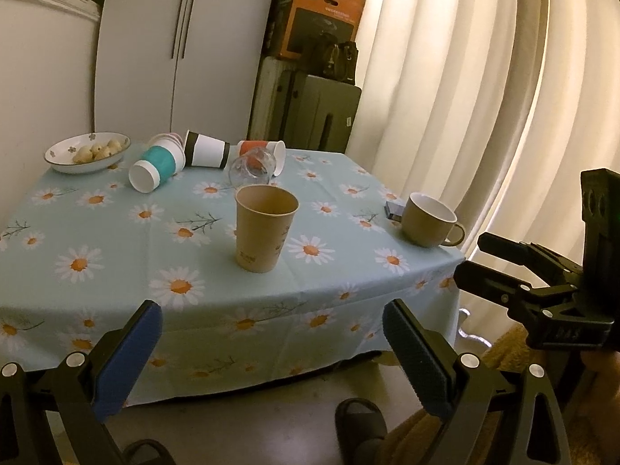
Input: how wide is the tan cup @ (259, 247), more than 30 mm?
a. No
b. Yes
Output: b.
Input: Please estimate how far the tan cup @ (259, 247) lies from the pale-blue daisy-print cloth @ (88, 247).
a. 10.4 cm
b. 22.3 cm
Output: b.
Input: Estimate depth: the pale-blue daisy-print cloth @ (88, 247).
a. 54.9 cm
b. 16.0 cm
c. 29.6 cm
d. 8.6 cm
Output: c.
